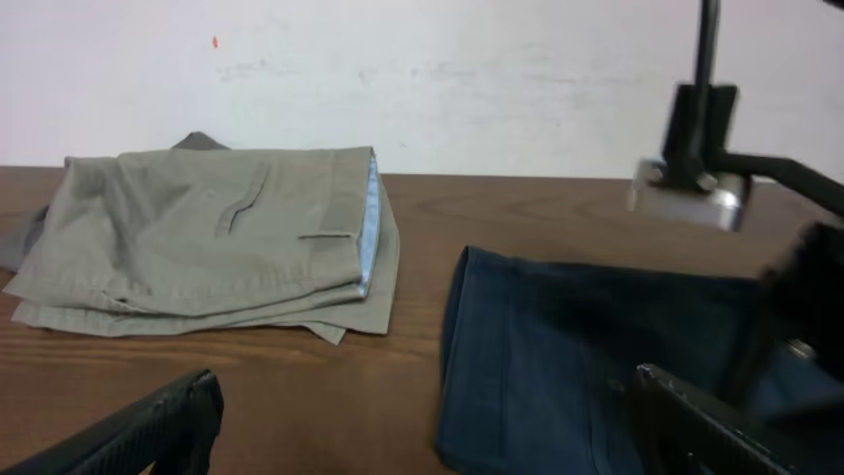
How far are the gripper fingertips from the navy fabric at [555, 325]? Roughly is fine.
11in.
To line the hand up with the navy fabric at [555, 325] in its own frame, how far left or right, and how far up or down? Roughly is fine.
Right by 4in / down by 6in.
